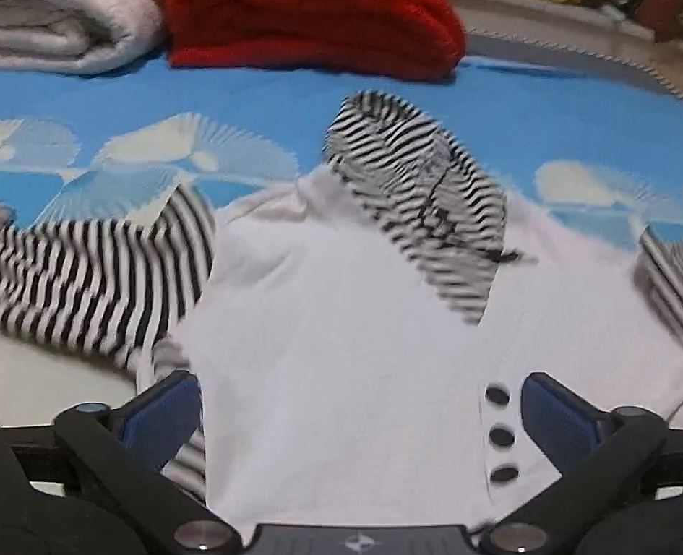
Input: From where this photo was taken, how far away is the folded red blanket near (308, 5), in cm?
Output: 85.8 cm.
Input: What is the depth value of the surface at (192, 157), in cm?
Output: 66.0 cm.
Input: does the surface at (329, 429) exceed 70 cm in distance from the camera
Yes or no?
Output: No.
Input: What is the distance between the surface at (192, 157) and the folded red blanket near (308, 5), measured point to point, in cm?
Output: 40.1 cm.
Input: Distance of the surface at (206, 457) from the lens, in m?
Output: 0.304 m.
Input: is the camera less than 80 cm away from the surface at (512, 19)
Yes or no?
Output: No.
